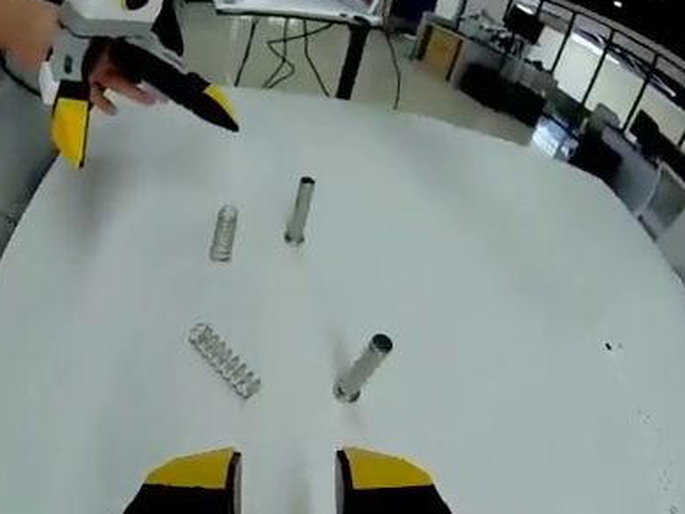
(1) Quick check: how far is the surface at (x=192, y=227) from the surface at (x=391, y=92)?
Solution: 138.9 inches
(2) Depth reading at the surface at (x=391, y=92)?
Solution: 132.9 inches
(3) I need to know which is nearer the camera, the surface at (x=513, y=125) or the surface at (x=437, y=157).
Solution: the surface at (x=437, y=157)
(4) Length of the straight line joining the surface at (x=208, y=146) and the surface at (x=513, y=125)?
Solution: 184.0 inches
(5) Need depth of the surface at (x=192, y=227) from the camera.
Solution: 11.0 inches
(6) For this image, determine the depth of the surface at (x=356, y=472).
Solution: 3.5 inches
(7) Checking: how far is the surface at (x=485, y=208) from my camera right now?
Solution: 17.7 inches
